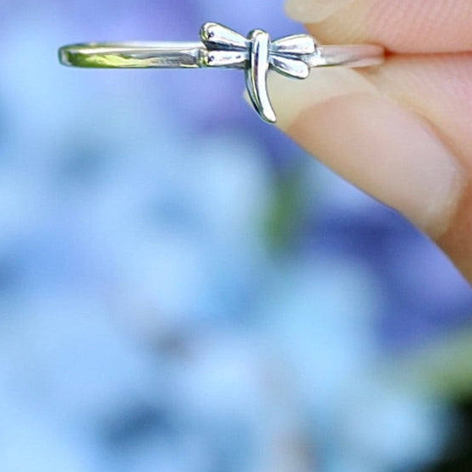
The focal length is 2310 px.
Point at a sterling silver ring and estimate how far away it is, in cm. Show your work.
Location: (227, 57)
Endpoints: (60, 53), (381, 60)
Span in the image = sqrt((381 - 60)^2 + (60 - 53)^2) = 321 px
Physical span ≈ 1.9 cm
Distance = focal length * physical span / span in the image = 2310 * 1.9 / 321 = 13.7 cm
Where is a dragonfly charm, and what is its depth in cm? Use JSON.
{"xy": [257, 58], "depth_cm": 13.9}
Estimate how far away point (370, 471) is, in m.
0.181
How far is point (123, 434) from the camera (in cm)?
17.5
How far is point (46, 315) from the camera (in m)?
0.172
